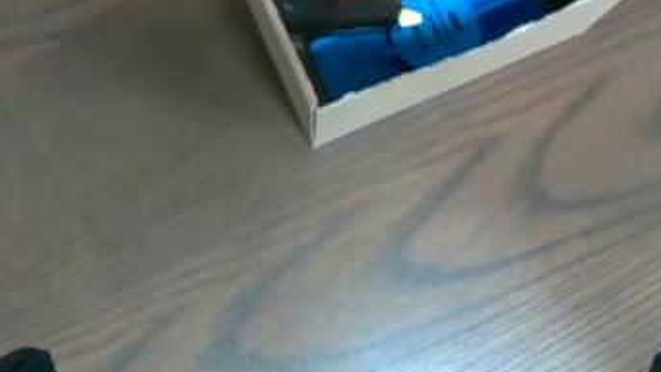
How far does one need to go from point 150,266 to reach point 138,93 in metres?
0.106

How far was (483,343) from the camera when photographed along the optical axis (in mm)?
374

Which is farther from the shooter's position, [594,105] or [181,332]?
[594,105]

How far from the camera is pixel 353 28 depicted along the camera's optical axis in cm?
37.2

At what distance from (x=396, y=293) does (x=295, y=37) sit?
0.167m

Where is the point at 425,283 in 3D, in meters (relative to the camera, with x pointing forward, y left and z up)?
(0.378, -0.057, -0.058)

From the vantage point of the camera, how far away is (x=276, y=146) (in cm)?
38.7

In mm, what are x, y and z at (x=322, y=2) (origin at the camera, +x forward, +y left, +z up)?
(374, 5, 110)

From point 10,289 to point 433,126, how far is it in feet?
0.884

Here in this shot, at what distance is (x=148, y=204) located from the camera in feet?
1.248

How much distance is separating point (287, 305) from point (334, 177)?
8.1 centimetres

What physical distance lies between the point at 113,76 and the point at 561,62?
11.14 inches

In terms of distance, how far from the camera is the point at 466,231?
382mm

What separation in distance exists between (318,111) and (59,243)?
0.190 metres

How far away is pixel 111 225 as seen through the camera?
1.241 ft

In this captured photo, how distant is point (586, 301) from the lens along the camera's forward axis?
1.241 ft

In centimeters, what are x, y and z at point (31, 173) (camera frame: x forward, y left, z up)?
(38.2, 18.0, 0.8)

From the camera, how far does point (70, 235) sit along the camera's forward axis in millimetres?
377

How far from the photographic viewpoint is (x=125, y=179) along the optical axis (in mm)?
382
